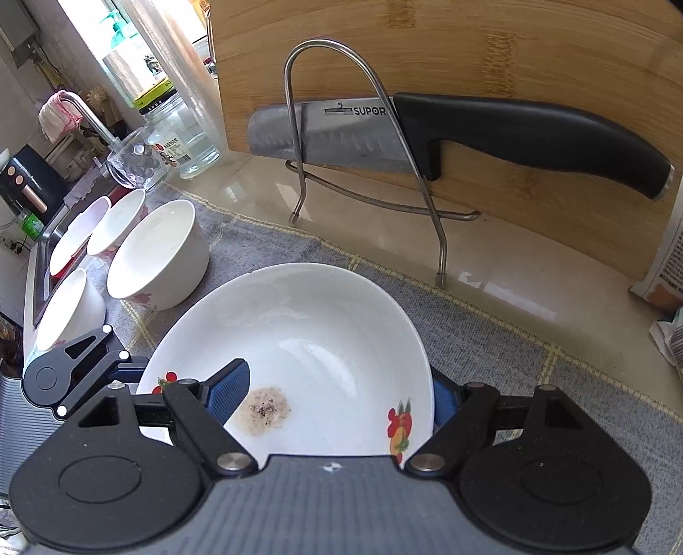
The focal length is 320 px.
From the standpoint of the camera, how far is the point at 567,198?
0.398 feet

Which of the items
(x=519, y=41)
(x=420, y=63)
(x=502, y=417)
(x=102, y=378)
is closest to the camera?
(x=502, y=417)

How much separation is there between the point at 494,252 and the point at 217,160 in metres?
0.399

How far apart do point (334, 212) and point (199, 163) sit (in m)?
0.277

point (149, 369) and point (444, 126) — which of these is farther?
point (149, 369)

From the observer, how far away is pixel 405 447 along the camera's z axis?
104 millimetres

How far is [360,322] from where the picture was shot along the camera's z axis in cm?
15.0

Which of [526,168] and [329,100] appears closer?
[526,168]

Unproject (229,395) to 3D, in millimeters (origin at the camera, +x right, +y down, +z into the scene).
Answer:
(-42, 44, 111)

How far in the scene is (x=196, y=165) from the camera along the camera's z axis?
430 millimetres

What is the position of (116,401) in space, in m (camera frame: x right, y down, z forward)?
(-0.064, 0.035, 0.072)

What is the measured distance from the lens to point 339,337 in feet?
0.514

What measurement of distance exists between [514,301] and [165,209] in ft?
1.033

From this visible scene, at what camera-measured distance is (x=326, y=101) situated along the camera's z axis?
0.181m

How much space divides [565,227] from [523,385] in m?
0.086

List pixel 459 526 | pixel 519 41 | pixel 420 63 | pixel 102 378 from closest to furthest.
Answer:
pixel 459 526
pixel 519 41
pixel 420 63
pixel 102 378

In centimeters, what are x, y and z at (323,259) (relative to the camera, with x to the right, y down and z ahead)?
(-1.4, -1.4, 25.2)

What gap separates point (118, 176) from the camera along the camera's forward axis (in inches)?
18.91

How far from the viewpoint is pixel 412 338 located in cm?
12.3

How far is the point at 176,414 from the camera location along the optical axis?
0.069 m

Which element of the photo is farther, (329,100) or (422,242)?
(422,242)

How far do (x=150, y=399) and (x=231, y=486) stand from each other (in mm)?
48

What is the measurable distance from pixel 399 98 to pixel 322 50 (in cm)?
7.3
